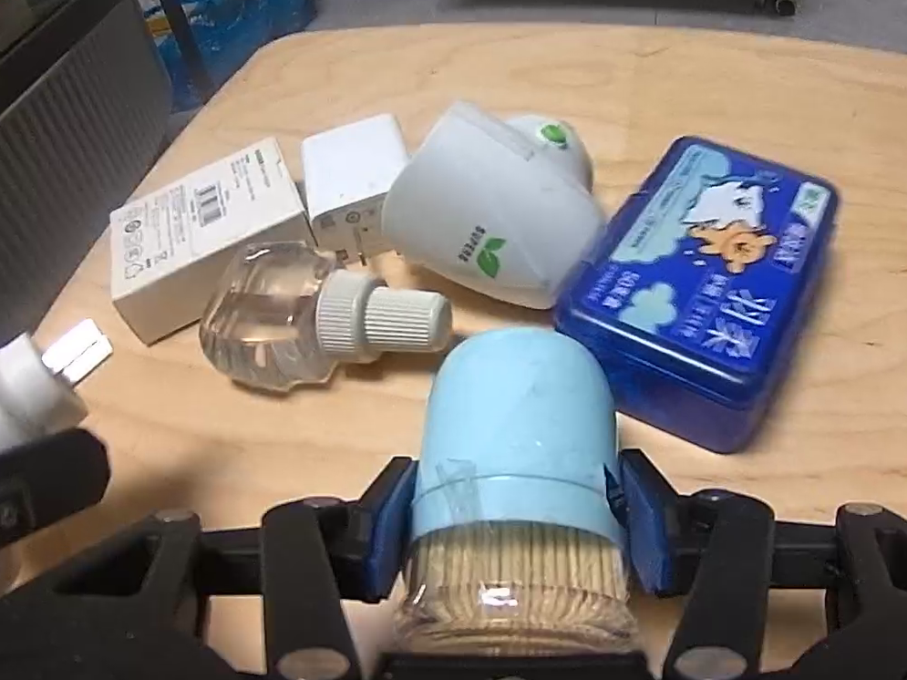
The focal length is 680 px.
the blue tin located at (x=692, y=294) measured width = 58 millimetres.
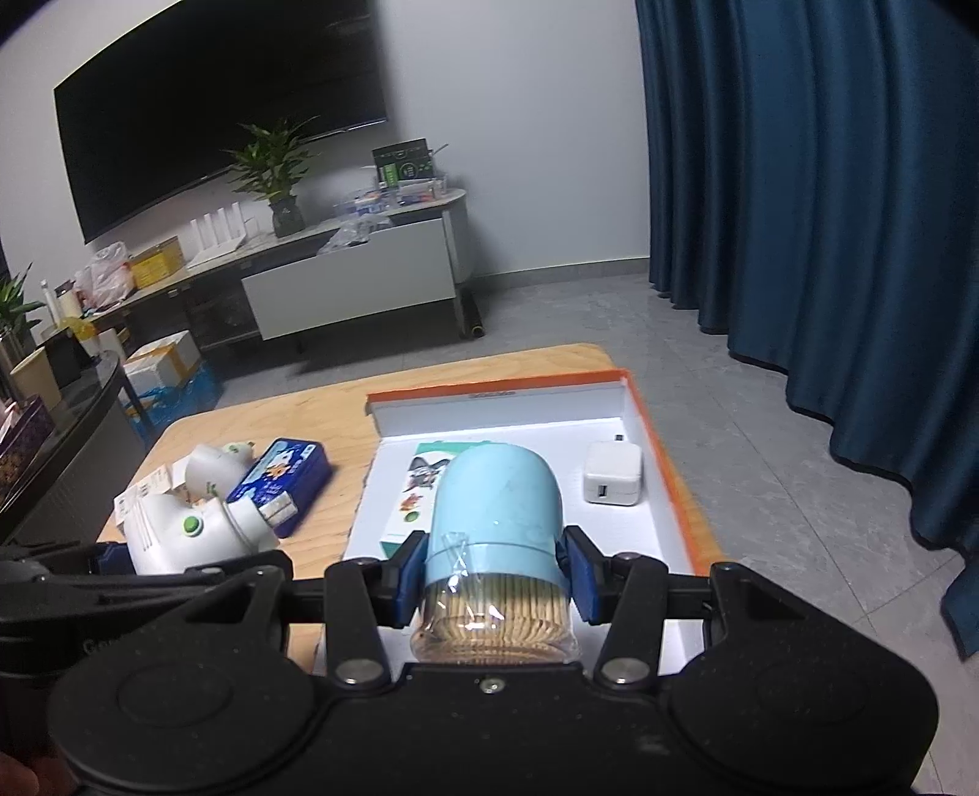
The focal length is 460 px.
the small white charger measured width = 40 millimetres.
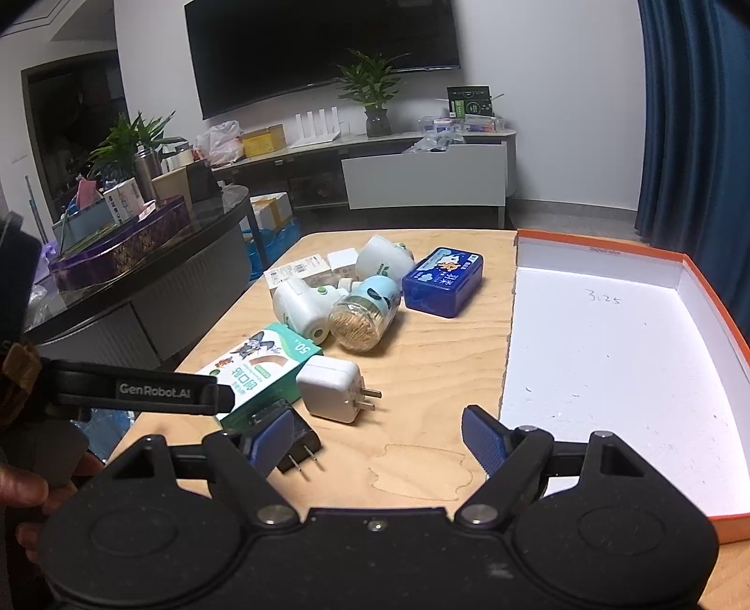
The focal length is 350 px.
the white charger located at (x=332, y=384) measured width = 50 millimetres.
